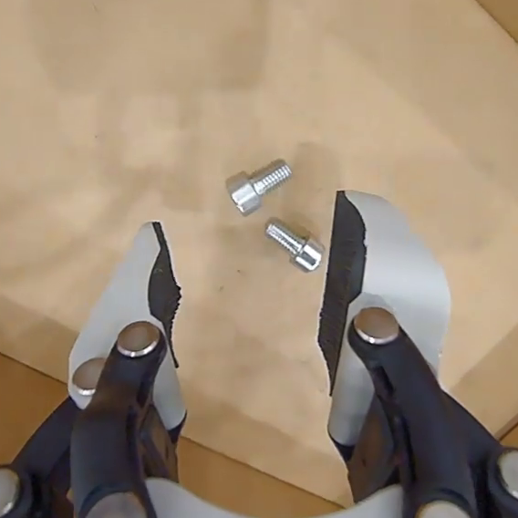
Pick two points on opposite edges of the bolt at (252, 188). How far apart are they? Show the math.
Real span ≈ 2.2 cm
Edge pixels: (231, 199), (291, 170)
Apparent span = √((291 − 231)² + (199 − 170)²) = 67 px
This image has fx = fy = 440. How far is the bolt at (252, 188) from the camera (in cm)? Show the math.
Distance from the camera = focal length × real span ÷ apparent span = 440 × 2.2 ÷ 67 = 14.4 cm
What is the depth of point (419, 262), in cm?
9.9
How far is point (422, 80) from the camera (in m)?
0.142
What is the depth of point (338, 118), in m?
0.145
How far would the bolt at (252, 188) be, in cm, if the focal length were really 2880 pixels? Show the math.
Distance from the camera = focal length × real span ÷ apparent span = 2880 × 2.2 ÷ 67 = 94.6 cm
